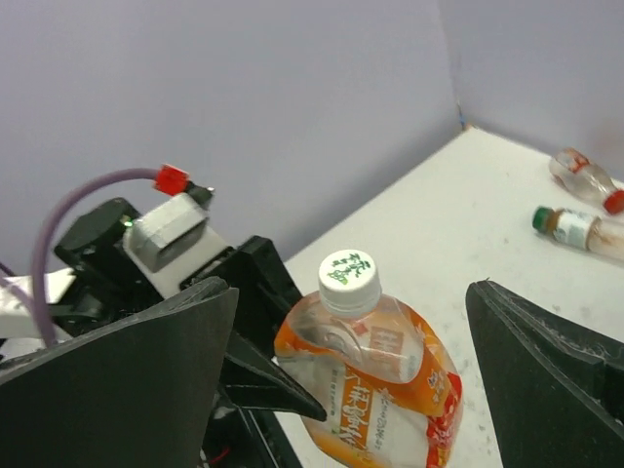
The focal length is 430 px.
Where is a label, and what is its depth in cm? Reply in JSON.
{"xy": [571, 233], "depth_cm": 65.1}
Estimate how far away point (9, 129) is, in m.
0.564
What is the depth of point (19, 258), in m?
0.641
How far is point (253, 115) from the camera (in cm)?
74.6
